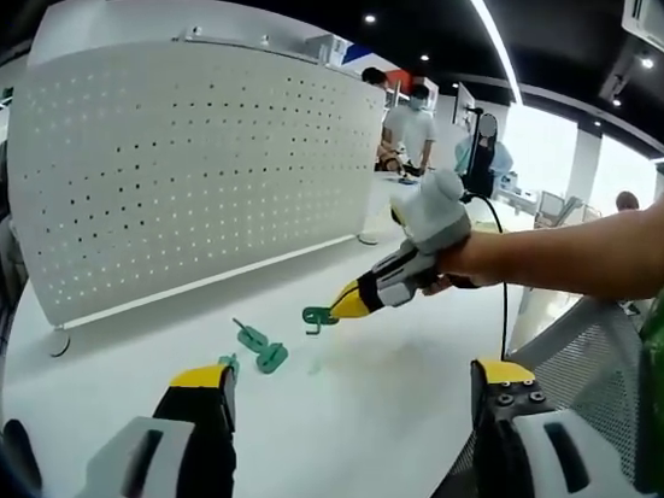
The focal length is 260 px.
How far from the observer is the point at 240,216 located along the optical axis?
39.5cm

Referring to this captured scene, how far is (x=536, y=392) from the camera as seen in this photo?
0.200 feet

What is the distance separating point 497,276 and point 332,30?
3.945 m

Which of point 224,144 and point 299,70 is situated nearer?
point 224,144

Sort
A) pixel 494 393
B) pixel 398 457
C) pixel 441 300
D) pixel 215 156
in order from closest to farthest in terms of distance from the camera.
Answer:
pixel 494 393
pixel 398 457
pixel 215 156
pixel 441 300

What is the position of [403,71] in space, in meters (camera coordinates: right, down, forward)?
(1.316, -3.433, 3.924)

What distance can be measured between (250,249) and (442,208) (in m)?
0.328

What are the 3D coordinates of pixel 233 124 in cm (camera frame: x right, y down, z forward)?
(-14.6, -17.8, 31.9)

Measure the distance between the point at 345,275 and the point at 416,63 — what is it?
16.659 feet

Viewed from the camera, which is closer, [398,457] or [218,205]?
[398,457]

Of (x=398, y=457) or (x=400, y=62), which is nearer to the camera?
(x=398, y=457)

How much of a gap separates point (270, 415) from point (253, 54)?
1.498 ft

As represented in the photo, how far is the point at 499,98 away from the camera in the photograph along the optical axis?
3953mm

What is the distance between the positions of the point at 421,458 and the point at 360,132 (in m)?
0.564

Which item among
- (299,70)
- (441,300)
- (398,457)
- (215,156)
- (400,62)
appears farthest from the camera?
(400,62)

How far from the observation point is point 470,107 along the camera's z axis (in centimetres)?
175.2

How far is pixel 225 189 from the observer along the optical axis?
35.7 cm

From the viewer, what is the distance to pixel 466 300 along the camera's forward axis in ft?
1.405

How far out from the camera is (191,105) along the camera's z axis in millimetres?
261

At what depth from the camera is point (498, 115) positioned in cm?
413.7

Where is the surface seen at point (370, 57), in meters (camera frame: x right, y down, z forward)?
(0.580, -3.171, 3.313)

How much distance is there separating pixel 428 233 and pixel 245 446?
0.878 ft

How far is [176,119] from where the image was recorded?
25.8 centimetres
